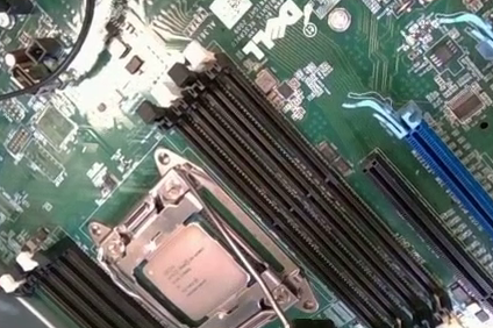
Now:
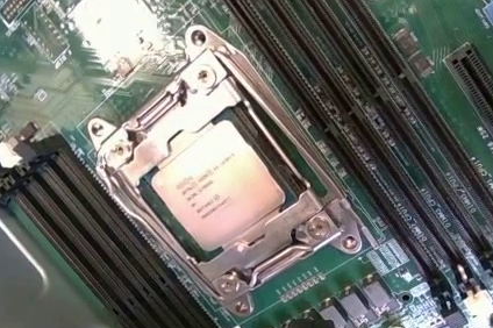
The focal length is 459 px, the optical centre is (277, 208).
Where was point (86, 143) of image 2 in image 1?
[88, 241]
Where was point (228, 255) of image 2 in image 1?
[212, 321]
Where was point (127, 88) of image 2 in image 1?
[114, 198]
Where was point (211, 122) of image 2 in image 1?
[182, 224]
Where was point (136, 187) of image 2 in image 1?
[132, 275]
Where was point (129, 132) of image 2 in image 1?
[120, 234]
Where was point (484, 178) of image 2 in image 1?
[408, 249]
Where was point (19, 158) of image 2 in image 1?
[37, 264]
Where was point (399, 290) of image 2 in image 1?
out of view
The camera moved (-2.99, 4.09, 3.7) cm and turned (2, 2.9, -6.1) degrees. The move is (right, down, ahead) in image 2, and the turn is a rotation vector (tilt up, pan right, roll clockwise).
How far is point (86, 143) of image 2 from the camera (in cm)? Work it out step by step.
Match in image 1: (88, 241)
Lens distortion: small
With the camera's turn undone = (88, 241) rotated by (-2, -2.9, 6.1) degrees = (56, 236)
Disparity in y = 236 - 143 = 93 px
Pixels from centre = 236 - 208 = 28 px
Depth = (focal length × move down - pixels from centre × move ahead) / disparity = (459 × 4.09 - 28 × 3.7) / 93 = (1877.31 - 103.6) / 93 = 1773.71 / 93 = 19.1 cm
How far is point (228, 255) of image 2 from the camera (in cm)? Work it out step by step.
Match in image 1: (212, 321)
Lens distortion: small
With the camera's turn undone = (212, 321) rotated by (-2, -2.9, 6.1) degrees = (175, 330)
Disparity in y = 330 - 255 = 75 px
Pixels from centre = 330 - 208 = 122 px
Depth = (focal length × move down - pixels from centre × move ahead) / disparity = (459 × 4.09 - 122 × 3.7) / 75 = (1877.31 - 451.4) / 75 = 1425.91 / 75 = 19.0 cm
